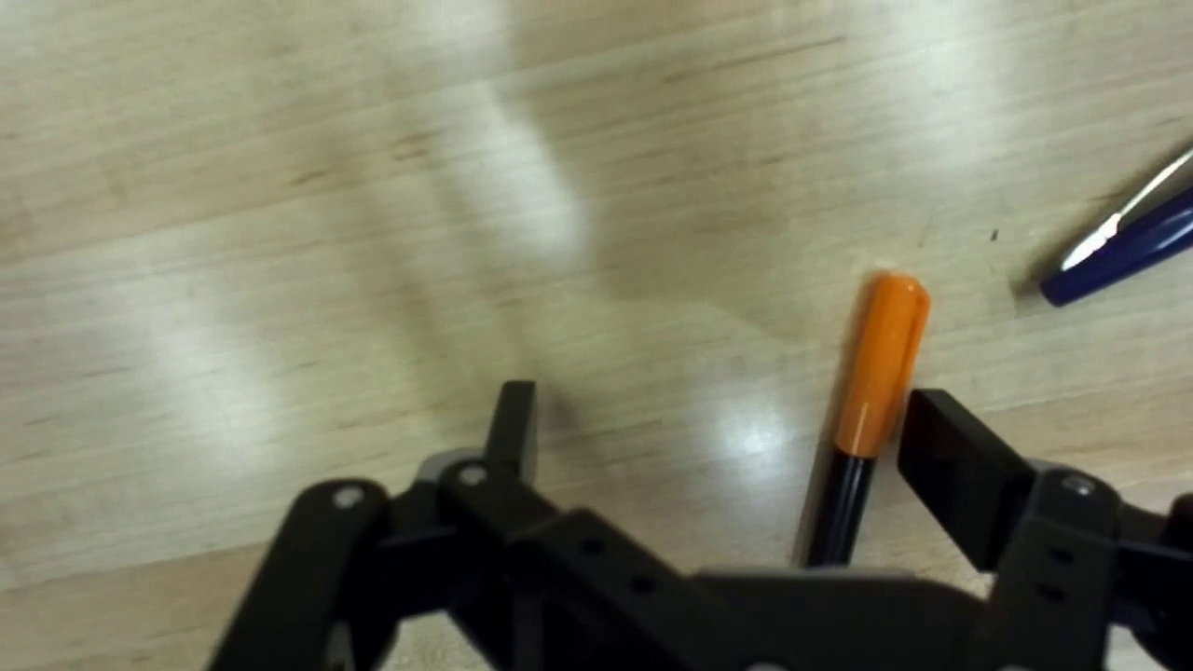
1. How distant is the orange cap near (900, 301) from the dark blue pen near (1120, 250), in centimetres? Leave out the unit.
4.3
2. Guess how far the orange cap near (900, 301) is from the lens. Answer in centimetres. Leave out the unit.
14.7
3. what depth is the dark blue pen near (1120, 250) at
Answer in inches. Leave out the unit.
5.4
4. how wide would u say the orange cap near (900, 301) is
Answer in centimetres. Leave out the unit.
1.3
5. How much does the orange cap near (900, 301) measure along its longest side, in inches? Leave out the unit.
1.7
